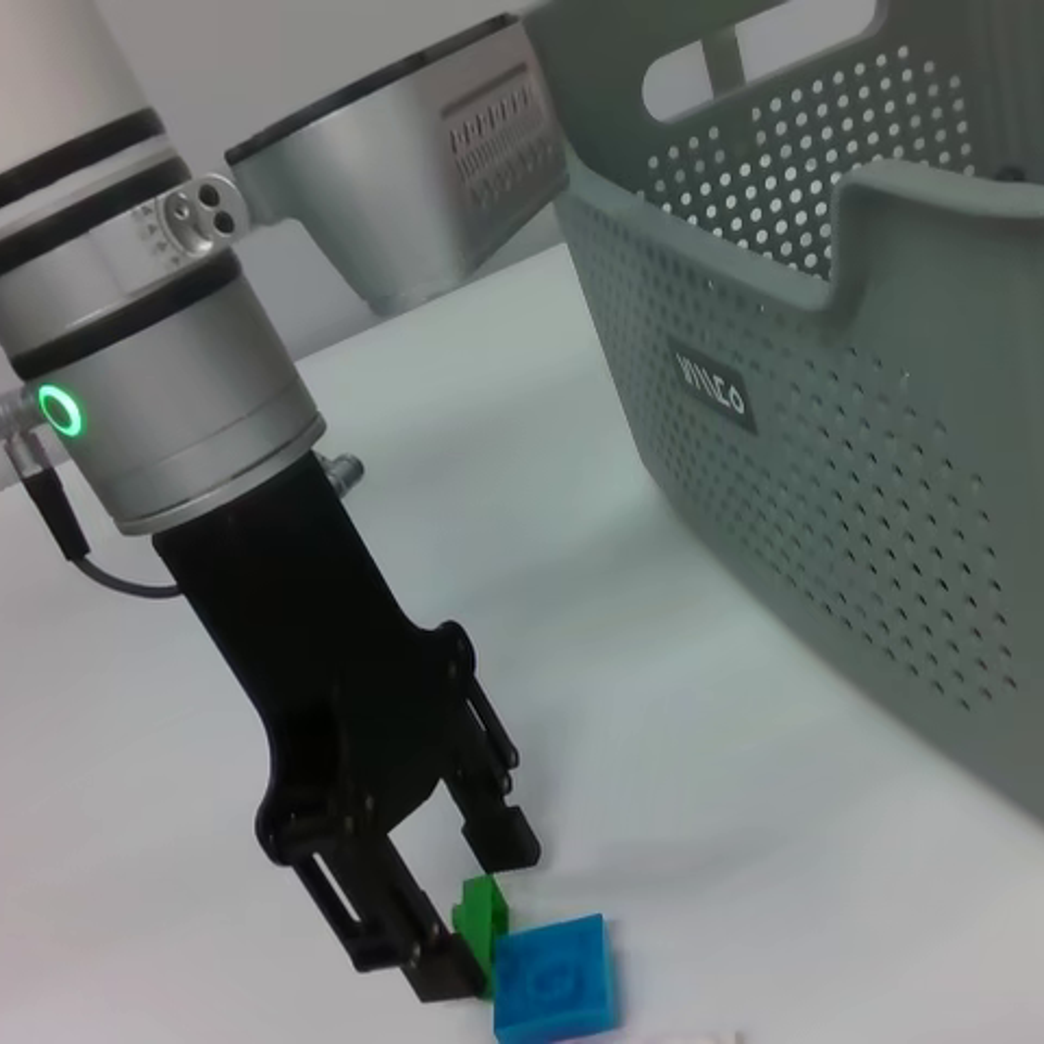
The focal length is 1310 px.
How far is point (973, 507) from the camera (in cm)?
29.9
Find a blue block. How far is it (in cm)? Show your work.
Position in the image: (553, 973)
Edges: (496, 993), (614, 971)
Size in the image = sqrt((614 - 496)**2 + (993 - 971)**2) = 120 px
Actual size ~ 3.4 cm
Depth = focal length * actual size / size in the image = 1310 * 3.4 / 120 = 37.1 cm
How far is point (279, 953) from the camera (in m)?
0.415
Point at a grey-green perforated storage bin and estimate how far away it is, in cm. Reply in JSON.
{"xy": [940, 396], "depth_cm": 28.7}
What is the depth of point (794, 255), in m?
0.594
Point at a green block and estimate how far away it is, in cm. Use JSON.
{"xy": [481, 914], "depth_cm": 37.9}
